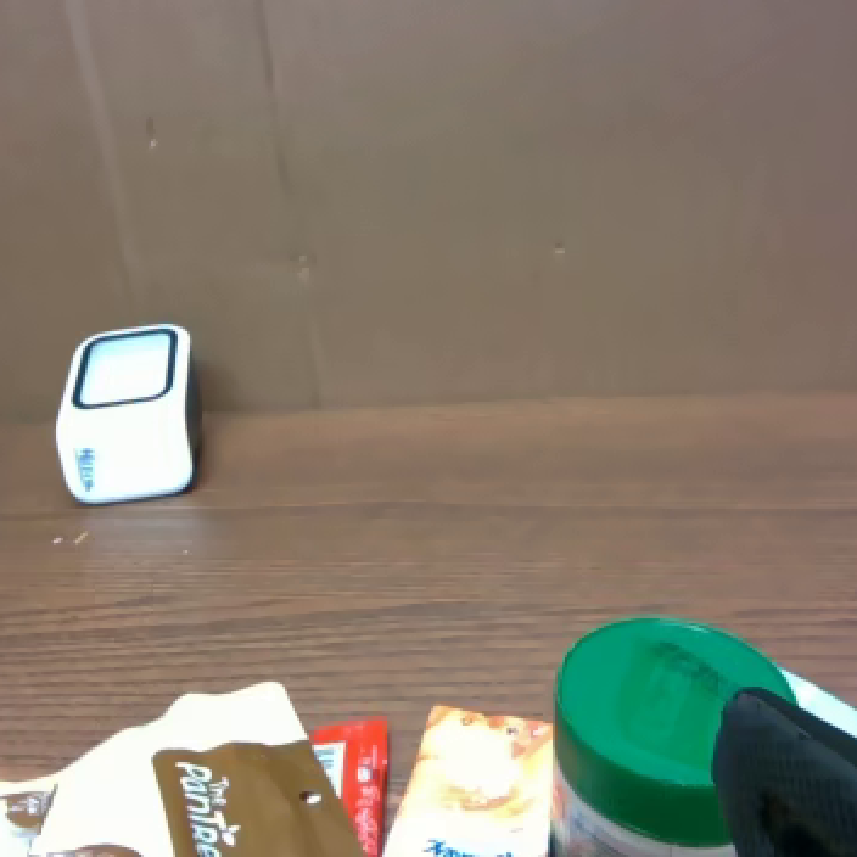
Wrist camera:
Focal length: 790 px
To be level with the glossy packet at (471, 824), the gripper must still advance 11.0 centimeters.
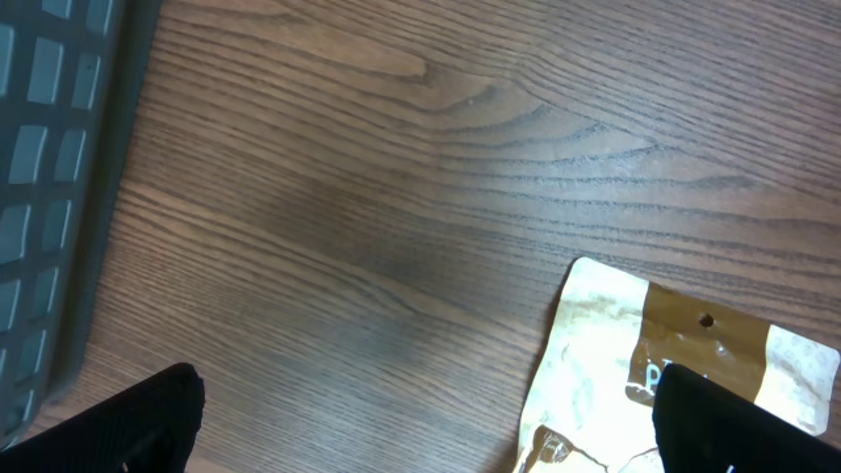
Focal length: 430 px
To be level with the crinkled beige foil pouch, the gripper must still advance 12.7 centimeters.
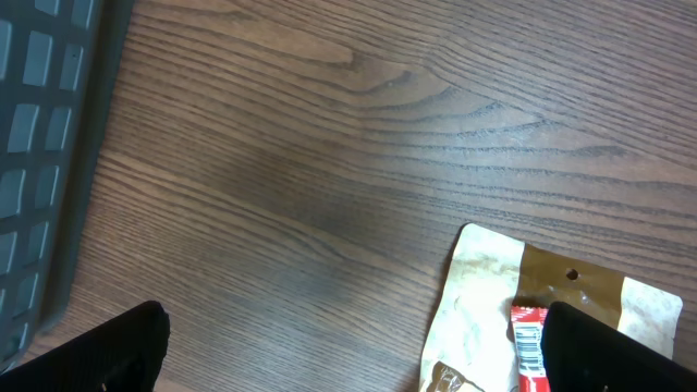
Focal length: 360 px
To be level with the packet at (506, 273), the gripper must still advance 12.7 centimeters.
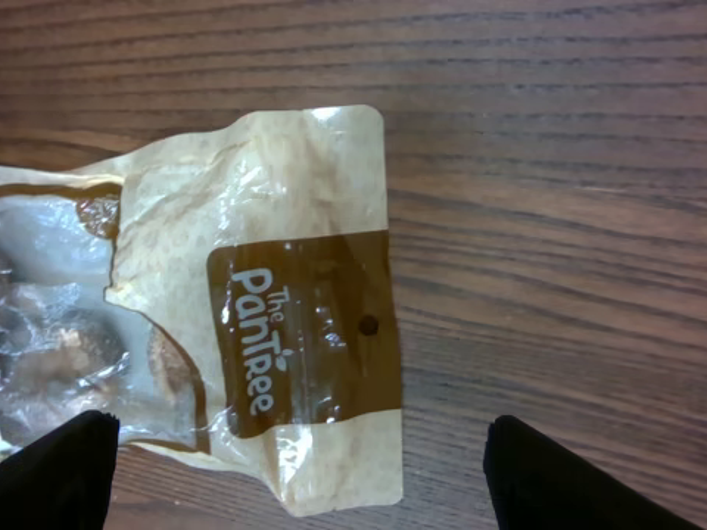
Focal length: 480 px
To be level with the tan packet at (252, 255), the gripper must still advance 7.3 centimeters.
